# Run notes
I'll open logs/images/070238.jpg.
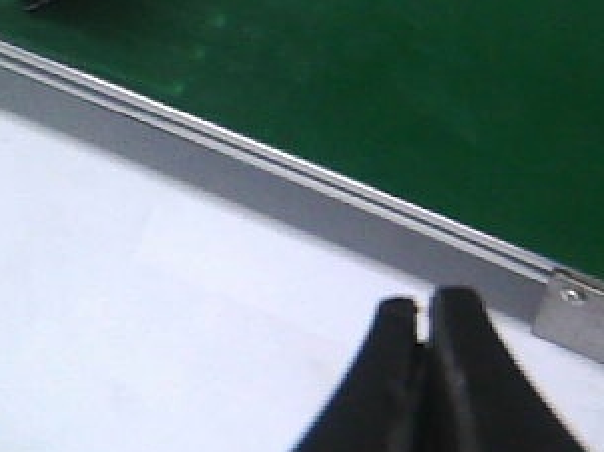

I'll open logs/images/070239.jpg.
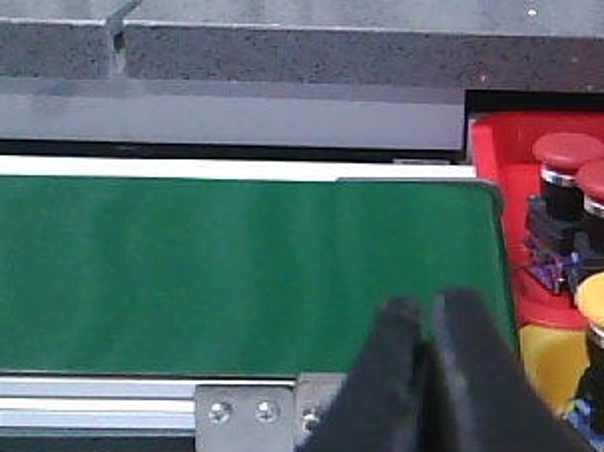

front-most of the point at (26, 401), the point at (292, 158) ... The point at (26, 401).
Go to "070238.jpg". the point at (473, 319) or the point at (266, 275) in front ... The point at (473, 319).
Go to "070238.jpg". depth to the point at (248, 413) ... 36.3cm.
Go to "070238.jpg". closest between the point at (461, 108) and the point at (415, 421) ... The point at (415, 421).
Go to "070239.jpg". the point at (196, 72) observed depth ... 63.3cm.
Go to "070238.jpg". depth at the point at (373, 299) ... 37.3cm.
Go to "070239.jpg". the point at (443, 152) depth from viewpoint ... 65.9cm.
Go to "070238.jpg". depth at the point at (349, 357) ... 36.7cm.
